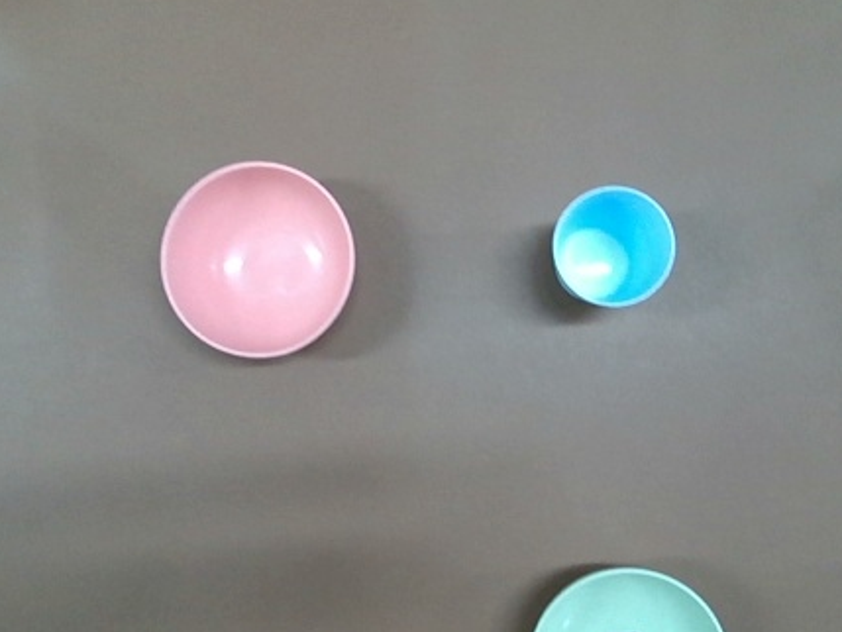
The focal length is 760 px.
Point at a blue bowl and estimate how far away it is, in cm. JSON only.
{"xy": [613, 234], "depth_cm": 54.9}
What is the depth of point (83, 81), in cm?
57.5
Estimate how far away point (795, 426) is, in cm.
55.4
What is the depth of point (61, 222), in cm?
57.6
